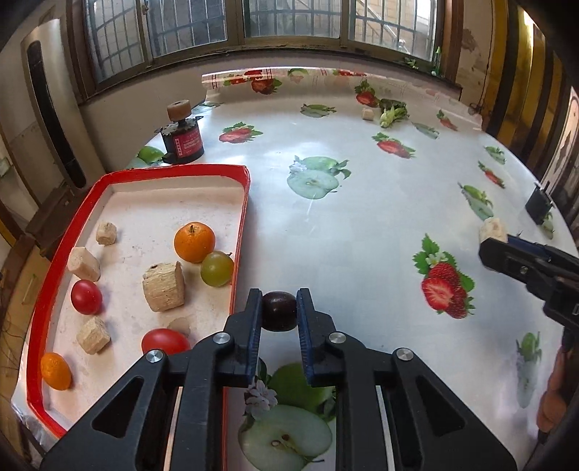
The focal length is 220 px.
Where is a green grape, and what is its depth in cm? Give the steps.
Pixel: (218, 263)
Opposite edges: (213, 286), (220, 251)
Apparent size = √((220 - 213)² + (286 - 251)²) = 36 px
True size ≈ 2.7 cm
Distance = focal length × true size / apparent size = 220 × 2.7 / 36 = 16.5 cm
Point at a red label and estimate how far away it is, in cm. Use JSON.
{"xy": [187, 142], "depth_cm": 27.9}
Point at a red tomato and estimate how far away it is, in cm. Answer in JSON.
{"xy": [169, 341], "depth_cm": 12.0}
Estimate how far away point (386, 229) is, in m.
0.21
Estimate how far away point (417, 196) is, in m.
0.24
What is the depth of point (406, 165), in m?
0.29
